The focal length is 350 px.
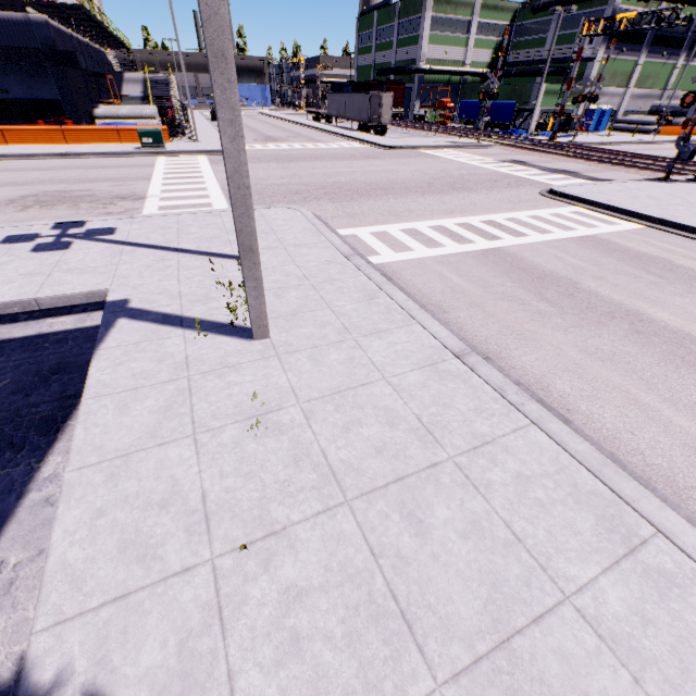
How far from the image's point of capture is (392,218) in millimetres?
12258

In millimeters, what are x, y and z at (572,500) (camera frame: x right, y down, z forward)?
(2221, 1511, 3441)

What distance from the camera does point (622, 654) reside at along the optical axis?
2.49 meters

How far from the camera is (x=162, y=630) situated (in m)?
2.54

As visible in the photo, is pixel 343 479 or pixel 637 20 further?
pixel 637 20

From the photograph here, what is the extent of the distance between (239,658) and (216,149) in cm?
2740

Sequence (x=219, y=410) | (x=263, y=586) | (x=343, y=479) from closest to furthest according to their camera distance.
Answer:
1. (x=263, y=586)
2. (x=343, y=479)
3. (x=219, y=410)

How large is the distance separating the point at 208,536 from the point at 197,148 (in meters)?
27.3

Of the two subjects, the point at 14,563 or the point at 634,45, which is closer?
the point at 14,563

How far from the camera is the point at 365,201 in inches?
553

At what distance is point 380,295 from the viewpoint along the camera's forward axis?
6891 millimetres

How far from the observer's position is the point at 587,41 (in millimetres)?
44625

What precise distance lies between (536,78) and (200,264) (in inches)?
2600

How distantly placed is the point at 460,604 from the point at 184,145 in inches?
1203

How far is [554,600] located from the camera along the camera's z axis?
2750 millimetres

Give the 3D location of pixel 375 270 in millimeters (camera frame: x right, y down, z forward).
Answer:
(666, -1866, 8352)

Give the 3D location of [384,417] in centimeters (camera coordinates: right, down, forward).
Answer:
(45, 85, 428)

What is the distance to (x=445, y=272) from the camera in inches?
336

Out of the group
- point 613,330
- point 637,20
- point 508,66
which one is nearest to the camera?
point 613,330

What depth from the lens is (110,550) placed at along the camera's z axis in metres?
2.97

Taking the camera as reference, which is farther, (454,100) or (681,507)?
(454,100)

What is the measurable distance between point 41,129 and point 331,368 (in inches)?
1207

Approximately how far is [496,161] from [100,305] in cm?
2577
